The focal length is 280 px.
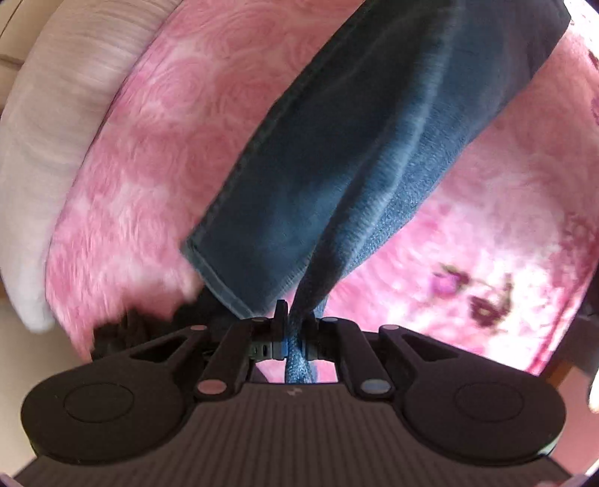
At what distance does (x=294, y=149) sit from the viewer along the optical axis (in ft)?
0.959

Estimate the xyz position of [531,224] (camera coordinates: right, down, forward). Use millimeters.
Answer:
(255, -21, 221)

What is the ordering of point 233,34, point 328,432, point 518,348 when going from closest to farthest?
1. point 328,432
2. point 518,348
3. point 233,34

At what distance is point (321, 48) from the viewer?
28.3 cm

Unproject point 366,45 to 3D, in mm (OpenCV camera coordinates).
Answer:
(80, -228, 253)

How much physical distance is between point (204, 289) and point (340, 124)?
0.248 meters

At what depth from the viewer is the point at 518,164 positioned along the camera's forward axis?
0.225 m

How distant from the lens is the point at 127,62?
0.340 metres

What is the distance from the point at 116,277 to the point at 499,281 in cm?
52.4

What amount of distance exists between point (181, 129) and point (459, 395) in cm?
40.3

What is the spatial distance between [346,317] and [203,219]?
205 millimetres

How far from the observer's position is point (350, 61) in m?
0.260

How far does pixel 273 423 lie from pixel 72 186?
1.855ft

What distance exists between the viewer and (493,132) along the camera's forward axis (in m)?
0.235

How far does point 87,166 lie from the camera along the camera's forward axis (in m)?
0.393

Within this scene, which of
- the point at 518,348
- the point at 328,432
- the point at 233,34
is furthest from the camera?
the point at 233,34

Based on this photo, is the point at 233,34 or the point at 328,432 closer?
the point at 328,432

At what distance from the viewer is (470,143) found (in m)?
0.245

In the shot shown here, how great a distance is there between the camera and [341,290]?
0.290 meters

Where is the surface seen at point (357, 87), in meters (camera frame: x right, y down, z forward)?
(0.065, -0.168, 0.260)

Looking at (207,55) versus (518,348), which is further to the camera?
(207,55)

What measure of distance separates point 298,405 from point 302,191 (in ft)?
0.830

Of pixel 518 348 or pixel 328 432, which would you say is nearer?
pixel 328 432
